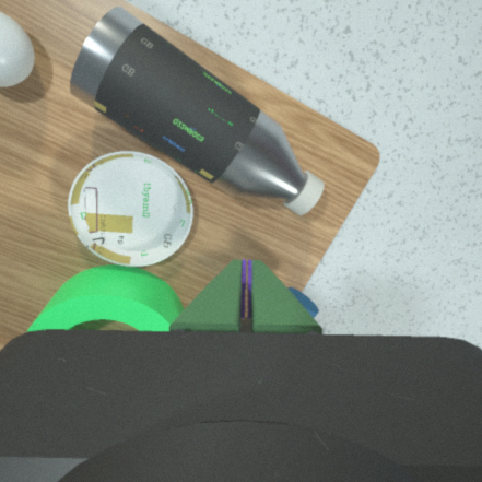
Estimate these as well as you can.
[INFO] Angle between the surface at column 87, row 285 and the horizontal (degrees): 90
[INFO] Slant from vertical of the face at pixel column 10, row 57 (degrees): 39
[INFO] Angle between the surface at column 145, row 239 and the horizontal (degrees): 0
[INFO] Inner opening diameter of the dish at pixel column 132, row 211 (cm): 8.6
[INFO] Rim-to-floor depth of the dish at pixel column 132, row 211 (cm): 1.0
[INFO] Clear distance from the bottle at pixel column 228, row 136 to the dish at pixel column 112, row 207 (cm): 1.2
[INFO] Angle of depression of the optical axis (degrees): 67
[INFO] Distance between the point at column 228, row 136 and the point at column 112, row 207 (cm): 11.7
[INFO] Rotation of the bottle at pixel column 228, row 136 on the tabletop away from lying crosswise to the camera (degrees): 34
